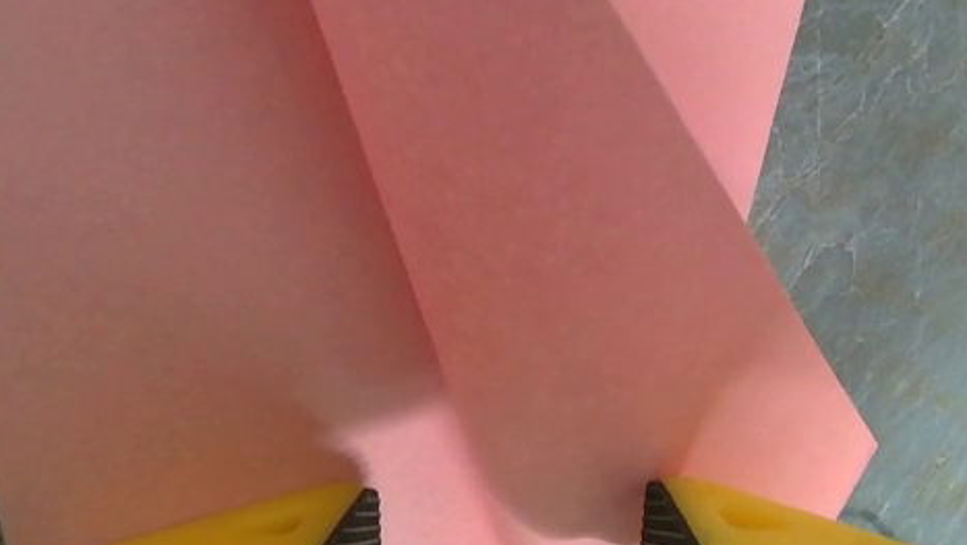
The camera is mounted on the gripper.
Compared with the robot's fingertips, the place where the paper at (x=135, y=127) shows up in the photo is higher.
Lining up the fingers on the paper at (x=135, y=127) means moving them 2.8 centimetres to the left and 5.1 centimetres up.
